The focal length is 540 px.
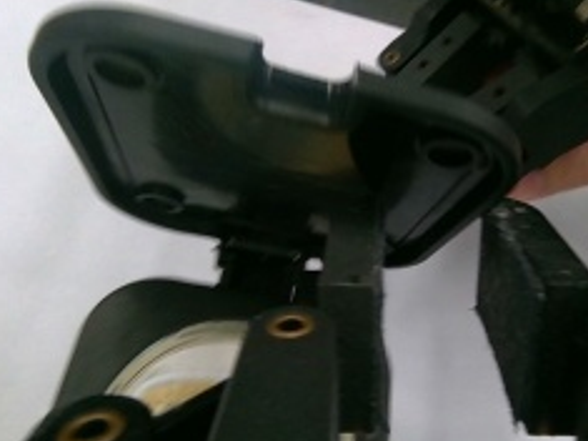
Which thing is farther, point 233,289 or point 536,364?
point 233,289

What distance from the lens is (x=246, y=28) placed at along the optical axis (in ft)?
1.016

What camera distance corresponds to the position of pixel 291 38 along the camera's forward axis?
1.021 feet

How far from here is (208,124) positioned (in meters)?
0.100

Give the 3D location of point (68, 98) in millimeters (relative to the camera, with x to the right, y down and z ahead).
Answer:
(-37, -20, 96)

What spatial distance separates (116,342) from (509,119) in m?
0.109

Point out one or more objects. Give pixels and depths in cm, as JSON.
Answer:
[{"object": "black hinged flip lid", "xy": [261, 121], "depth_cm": 8.2}]

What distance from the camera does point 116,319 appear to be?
12.1 cm

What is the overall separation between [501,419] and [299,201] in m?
0.165

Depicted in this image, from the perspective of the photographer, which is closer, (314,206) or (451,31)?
(314,206)

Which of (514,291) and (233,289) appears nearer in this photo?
(514,291)

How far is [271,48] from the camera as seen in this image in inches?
11.99

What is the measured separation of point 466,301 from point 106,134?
0.189m

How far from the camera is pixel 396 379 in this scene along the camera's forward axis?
0.217 metres

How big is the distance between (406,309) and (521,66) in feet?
0.400

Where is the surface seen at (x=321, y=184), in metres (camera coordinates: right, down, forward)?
(0.005, -0.006, 0.095)

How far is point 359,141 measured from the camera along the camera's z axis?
0.272 ft

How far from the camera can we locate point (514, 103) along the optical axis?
5.43 inches
